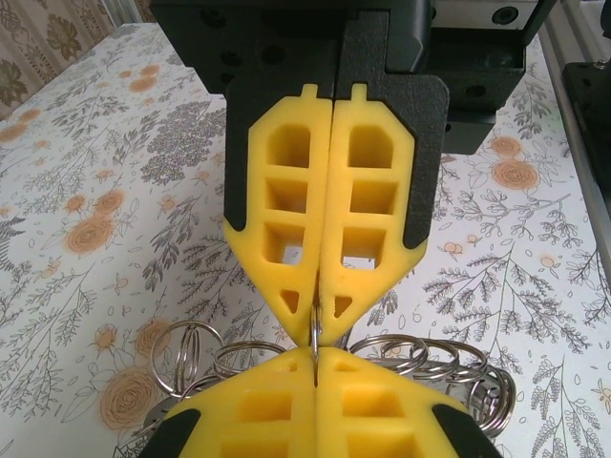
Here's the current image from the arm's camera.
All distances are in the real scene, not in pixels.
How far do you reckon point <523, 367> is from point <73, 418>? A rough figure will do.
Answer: about 294 millimetres
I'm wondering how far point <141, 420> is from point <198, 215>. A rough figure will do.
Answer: about 177 millimetres
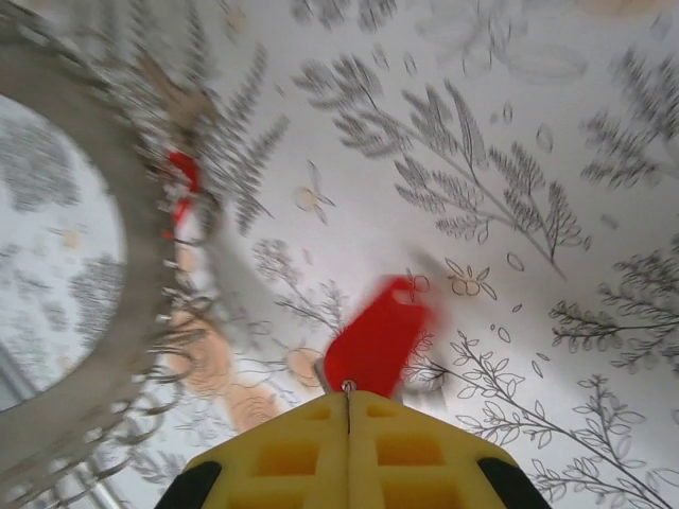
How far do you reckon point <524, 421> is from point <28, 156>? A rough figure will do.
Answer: about 267 millimetres
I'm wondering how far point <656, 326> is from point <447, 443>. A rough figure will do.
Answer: about 85 millimetres
